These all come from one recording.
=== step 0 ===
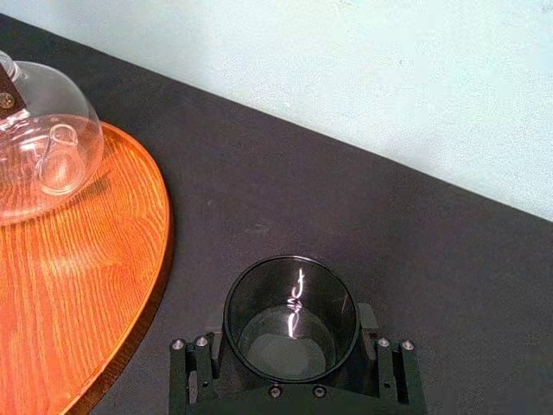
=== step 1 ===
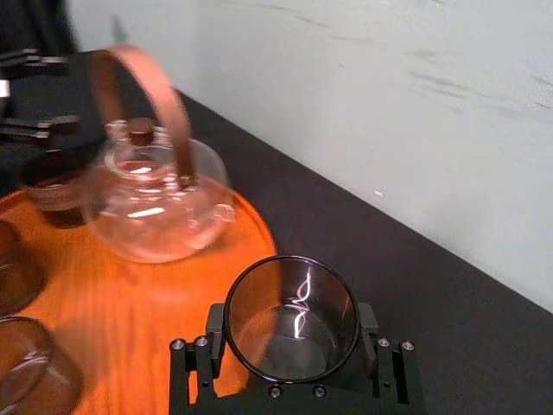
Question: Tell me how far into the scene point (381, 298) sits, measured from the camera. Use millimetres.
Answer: 321

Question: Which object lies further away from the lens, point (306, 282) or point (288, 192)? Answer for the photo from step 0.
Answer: point (288, 192)

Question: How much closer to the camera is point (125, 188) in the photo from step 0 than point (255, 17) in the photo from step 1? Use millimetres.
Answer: 124

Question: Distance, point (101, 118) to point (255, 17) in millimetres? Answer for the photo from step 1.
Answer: 295

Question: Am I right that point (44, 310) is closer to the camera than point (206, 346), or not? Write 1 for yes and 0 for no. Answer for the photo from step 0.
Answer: 0

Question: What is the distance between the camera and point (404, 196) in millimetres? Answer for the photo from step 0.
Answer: 291

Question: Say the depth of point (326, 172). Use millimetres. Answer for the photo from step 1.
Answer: 453

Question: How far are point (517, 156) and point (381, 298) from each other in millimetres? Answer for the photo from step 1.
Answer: 171

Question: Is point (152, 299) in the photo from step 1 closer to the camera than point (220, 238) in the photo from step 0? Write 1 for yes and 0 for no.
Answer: 0

